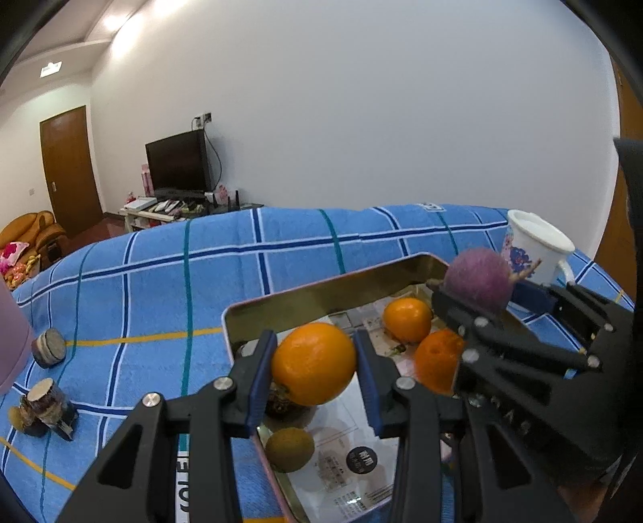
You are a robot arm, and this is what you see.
Comparing the surface at (446, 167) with the surface at (290, 227), the nearer to the camera is the surface at (290, 227).
Comparing the surface at (241, 81) with the surface at (135, 241), the nearer to the camera is the surface at (135, 241).
Comparing the surface at (381, 169) with the surface at (362, 272), the nearer to the camera is the surface at (362, 272).
By my estimate, the surface at (339, 476) is 11 centimetres from the camera.
